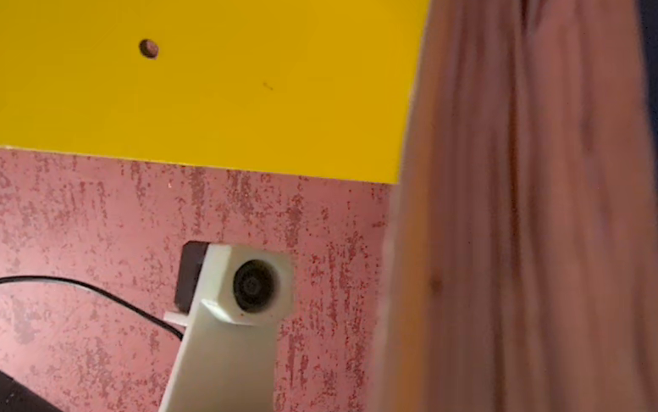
What's the z-distance of the surface at (345, 137) from the camera? Give it in cm. Answer: 24.0
What's the z-distance of the surface at (30, 112) from the camera? Give it in cm. Answer: 23.4
What's the z-distance of the surface at (343, 249) from the camera? Give it in cm. Answer: 58.9
What's the z-distance of the surface at (130, 214) from the camera? Give it in cm. Answer: 57.2
What's the z-distance of the surface at (334, 309) from the camera? Give it in cm. Answer: 60.5
What's the z-distance of the surface at (252, 31) from the camera? Give it in cm. Answer: 22.8
I'd like the distance from the camera to the surface at (317, 105). Give it in cm. Answer: 23.6
